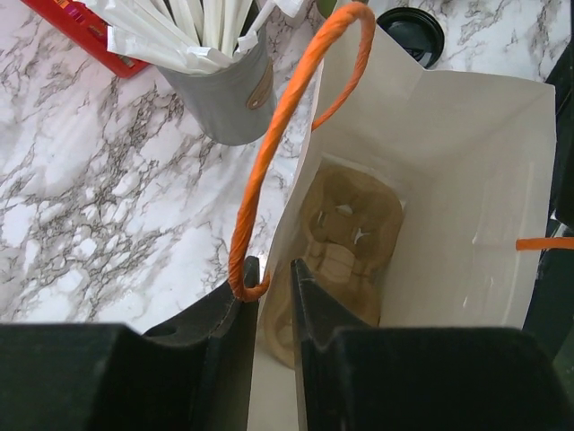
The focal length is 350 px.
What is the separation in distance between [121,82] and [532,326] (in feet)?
1.92

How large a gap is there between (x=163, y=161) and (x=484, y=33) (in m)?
0.44

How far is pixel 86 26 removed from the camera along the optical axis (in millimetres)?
351

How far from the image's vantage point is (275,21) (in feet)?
1.53

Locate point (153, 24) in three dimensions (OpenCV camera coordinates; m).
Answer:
(-0.104, -0.150, 0.267)

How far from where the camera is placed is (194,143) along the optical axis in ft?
1.46

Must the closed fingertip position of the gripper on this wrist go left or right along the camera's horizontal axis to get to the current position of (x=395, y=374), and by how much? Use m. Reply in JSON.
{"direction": "right", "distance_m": 0.016}

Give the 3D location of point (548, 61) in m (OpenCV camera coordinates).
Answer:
(0.328, -0.200, 0.439)

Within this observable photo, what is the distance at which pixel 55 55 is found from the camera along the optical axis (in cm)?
47.4

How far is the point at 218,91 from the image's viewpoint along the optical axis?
1.030ft

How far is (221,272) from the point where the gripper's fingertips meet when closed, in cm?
28.3

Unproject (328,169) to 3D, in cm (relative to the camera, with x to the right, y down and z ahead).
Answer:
(4.0, -5.2, 35.9)

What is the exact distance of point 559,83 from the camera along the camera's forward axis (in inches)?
17.10

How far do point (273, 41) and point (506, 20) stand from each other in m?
0.30

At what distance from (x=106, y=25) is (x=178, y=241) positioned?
24.5 centimetres

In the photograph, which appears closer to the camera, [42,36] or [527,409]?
[527,409]

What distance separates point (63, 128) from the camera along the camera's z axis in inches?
17.97

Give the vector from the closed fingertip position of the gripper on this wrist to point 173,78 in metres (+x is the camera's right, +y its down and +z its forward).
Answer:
(-0.096, -0.143, 0.158)

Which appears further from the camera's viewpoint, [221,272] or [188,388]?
[221,272]

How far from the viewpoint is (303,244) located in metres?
0.35

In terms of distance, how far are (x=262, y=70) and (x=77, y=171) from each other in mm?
283

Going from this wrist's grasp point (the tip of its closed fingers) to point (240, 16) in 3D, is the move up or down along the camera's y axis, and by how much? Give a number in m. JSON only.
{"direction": "up", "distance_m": 0.199}

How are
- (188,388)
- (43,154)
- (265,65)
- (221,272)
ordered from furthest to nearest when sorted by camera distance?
(43,154) > (221,272) > (265,65) > (188,388)

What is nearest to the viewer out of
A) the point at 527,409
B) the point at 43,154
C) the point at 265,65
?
the point at 527,409

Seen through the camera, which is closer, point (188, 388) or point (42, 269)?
point (188, 388)

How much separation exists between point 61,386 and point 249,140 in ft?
1.38

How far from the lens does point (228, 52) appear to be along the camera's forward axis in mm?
338
